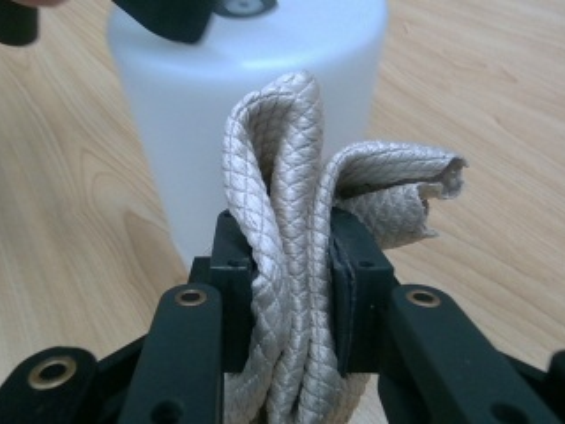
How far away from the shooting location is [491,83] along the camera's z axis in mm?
292

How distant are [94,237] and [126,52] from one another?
137 millimetres

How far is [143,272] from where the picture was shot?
18.9 cm

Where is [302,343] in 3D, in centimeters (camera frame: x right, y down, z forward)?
(0.4, 2.8, 8.2)

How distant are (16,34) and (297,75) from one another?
15.6 centimetres

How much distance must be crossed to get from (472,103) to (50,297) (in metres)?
0.290

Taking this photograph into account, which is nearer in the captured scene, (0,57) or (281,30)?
(281,30)

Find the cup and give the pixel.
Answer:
(186, 129)

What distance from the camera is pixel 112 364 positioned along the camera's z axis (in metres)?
0.061

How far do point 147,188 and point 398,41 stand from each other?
0.248 m

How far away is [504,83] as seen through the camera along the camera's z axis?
0.292m

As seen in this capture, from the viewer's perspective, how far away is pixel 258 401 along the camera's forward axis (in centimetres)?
8.1

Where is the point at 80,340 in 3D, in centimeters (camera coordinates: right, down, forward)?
(-9.2, 5.8, 16.7)

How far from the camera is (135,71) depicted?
95 millimetres

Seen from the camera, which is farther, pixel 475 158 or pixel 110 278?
pixel 475 158

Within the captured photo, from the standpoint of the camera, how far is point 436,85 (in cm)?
29.2

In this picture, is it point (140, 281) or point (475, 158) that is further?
point (475, 158)

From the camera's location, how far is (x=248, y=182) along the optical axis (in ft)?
0.259
